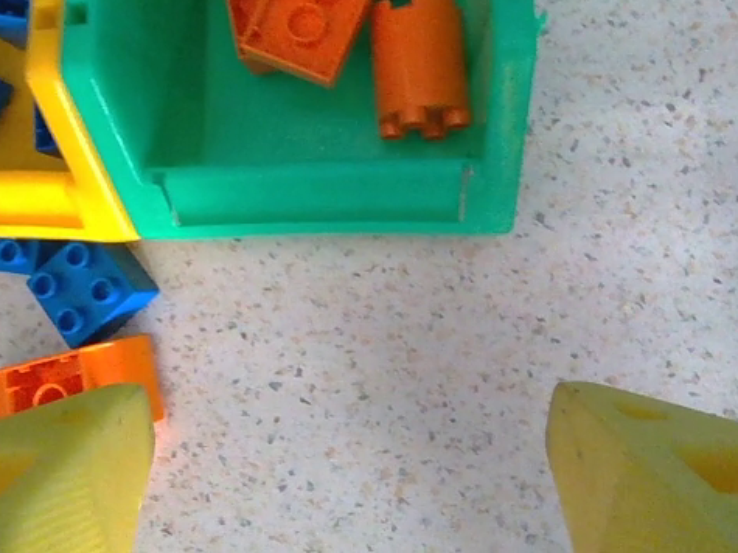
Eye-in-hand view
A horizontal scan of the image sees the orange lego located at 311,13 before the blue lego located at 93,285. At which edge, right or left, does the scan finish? Left.
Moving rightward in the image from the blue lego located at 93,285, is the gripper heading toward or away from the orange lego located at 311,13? Toward.
